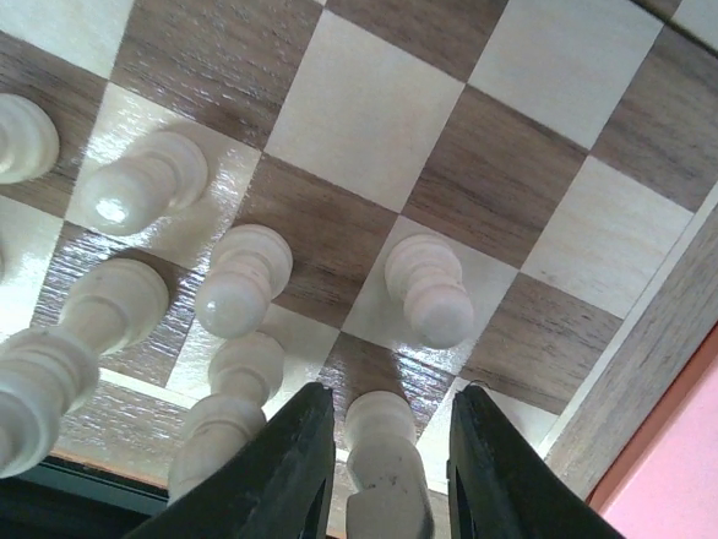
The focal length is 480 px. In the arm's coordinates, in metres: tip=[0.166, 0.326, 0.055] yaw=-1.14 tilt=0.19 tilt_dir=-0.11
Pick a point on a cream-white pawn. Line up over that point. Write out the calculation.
Cream-white pawn: pixel (113, 306)
Where the gripper would land: (397, 414)
Gap right in the image ≈ -0.052 m
Gap up in the image ≈ 0.024 m
Image right, in the arm's axes = (cos(yaw), sin(yaw)) = (cos(-1.14), sin(-1.14)) = (0.418, -0.909)
Image up, in the arm's axes = (-sin(yaw), cos(yaw)) = (0.909, 0.418)
Move = gap right × image right + gap up × image up = -0.052 × (0.418, -0.909) + 0.024 × (0.909, 0.418) = (0.000, 0.057) m
Target = tip + move = (0.166, 0.326) + (0.000, 0.057) = (0.166, 0.383) m
Distance to move = √(0.000² + 0.057²) = 0.057 m
Lined up already (within 0.02 m)? 0.057 ≥ 0.02, so no
